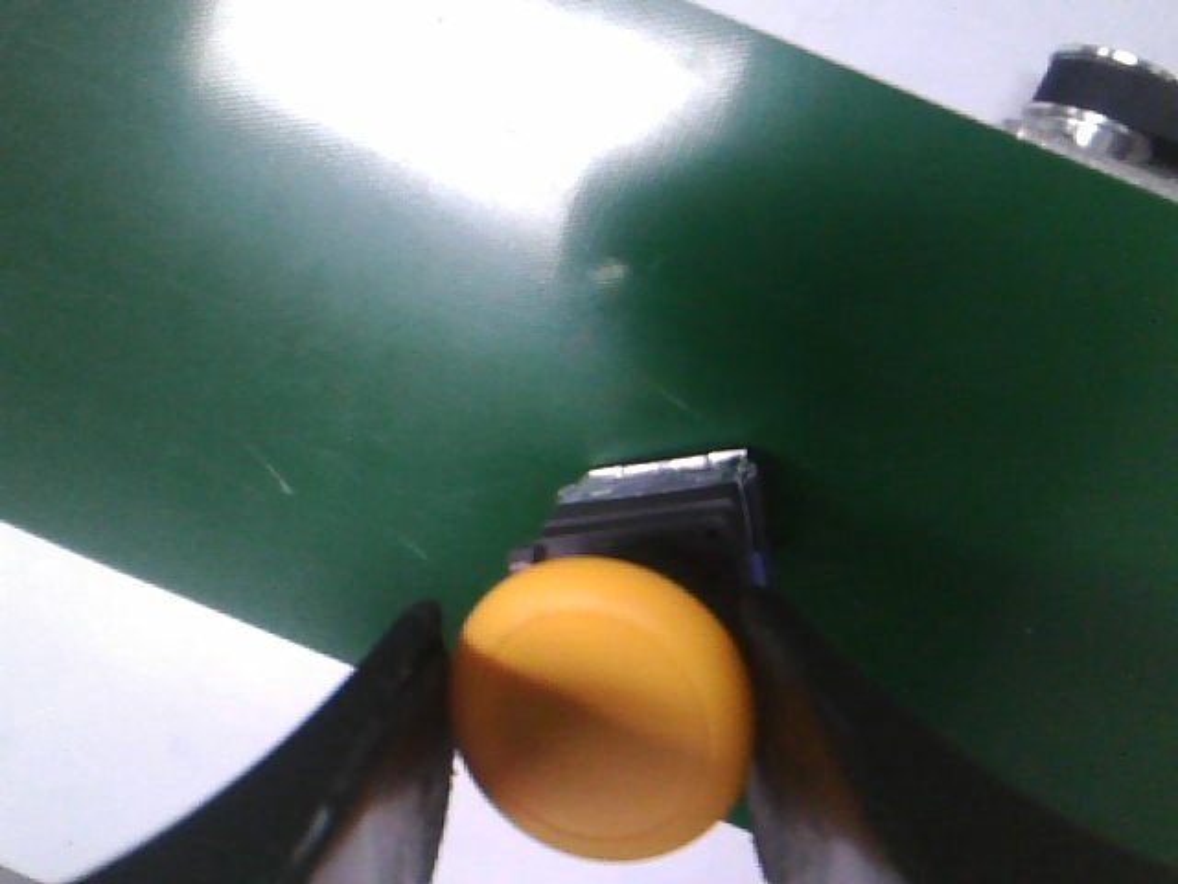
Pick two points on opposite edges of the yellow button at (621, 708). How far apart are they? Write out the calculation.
True size ≈ 3.3 cm
Endpoints: (451, 708), (751, 708)
Size in the image = 751 − 451 = 300 px
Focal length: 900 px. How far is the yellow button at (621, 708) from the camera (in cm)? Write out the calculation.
Depth = focal length × true size ÷ size in the image = 900 × 3.3 ÷ 300 = 9.9 cm
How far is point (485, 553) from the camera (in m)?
0.189
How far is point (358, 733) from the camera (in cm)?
8.2
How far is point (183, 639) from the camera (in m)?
0.279
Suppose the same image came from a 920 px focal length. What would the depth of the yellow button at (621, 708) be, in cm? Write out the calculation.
Depth = focal length × true size ÷ size in the image = 920 × 3.3 ÷ 300 = 10.1 cm
